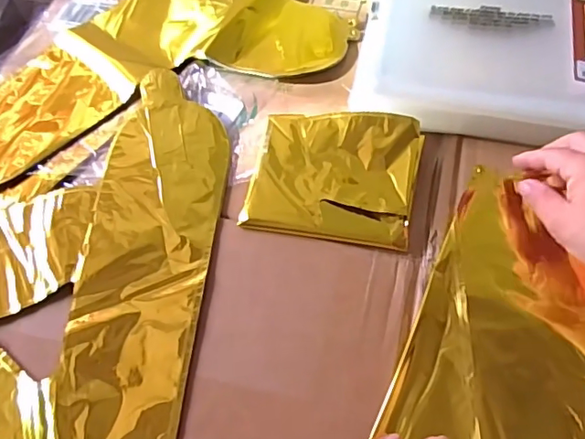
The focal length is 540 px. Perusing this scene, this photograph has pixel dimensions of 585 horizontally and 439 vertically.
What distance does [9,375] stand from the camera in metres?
0.405

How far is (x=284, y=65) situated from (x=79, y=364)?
343 millimetres

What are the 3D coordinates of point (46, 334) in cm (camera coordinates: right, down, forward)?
(-19.0, 8.9, 41.7)

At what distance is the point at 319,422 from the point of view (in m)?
0.366

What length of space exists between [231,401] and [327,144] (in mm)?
234

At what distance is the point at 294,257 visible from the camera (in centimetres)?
43.3

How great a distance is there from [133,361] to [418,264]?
9.07 inches

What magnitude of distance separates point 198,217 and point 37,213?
5.71 inches

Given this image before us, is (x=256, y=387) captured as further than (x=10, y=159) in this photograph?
No

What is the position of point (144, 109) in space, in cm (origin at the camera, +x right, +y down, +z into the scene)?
(-14.2, -10.6, 52.0)

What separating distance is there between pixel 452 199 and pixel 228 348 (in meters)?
0.223

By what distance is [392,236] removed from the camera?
1.419 feet

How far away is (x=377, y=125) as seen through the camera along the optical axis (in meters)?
0.479

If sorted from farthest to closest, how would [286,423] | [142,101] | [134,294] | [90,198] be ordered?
1. [142,101]
2. [90,198]
3. [134,294]
4. [286,423]

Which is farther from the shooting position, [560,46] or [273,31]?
[273,31]

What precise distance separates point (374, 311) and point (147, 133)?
0.266 meters

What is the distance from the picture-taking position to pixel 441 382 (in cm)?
37.8

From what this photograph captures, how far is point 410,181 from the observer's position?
45.5 cm

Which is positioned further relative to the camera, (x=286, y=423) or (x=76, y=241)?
(x=76, y=241)

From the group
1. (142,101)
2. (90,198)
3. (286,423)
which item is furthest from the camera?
(142,101)

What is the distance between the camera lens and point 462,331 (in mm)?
392

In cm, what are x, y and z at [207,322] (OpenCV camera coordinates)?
(-6.6, 8.0, 41.7)

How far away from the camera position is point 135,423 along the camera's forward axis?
37.8 centimetres
